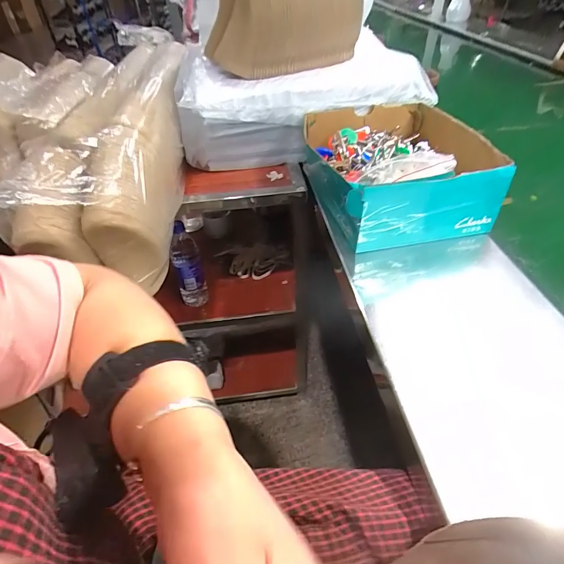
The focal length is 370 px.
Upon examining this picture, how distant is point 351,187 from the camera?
49.1 cm

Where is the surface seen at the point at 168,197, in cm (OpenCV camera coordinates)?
(-19.2, -14.2, 62.5)

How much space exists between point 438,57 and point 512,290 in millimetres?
1859

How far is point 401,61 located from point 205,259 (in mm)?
674

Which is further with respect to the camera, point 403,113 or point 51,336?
point 403,113

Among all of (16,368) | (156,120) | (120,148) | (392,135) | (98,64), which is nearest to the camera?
(16,368)

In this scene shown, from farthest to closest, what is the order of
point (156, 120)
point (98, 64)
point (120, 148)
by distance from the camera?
point (98, 64), point (156, 120), point (120, 148)

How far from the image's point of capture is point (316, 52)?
670 millimetres

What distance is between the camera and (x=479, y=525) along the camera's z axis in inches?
10.03

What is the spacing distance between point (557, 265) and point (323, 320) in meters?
0.662

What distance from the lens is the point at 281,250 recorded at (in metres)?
1.041

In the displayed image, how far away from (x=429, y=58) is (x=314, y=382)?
175.8 cm

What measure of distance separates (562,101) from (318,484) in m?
1.436

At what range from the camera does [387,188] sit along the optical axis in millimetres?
477

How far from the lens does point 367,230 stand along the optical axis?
525 mm

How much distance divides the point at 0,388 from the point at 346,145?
57.5cm

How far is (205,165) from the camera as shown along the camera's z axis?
2.504 feet

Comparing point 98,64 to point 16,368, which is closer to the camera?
point 16,368

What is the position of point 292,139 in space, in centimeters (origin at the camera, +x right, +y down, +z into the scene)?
(2.0, -27.8, 72.3)

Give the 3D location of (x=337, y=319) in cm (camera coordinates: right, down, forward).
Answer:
(16.8, 11.5, 112.6)

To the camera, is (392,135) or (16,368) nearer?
(16,368)

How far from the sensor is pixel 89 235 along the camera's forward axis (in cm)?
47.2

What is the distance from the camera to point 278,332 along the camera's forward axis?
1234 mm
